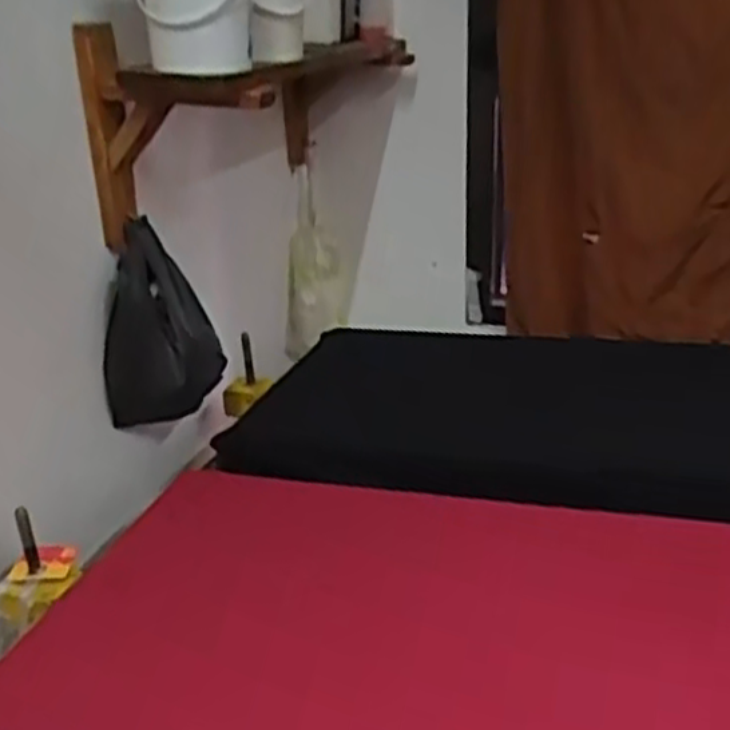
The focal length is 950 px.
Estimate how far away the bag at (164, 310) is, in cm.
117.0
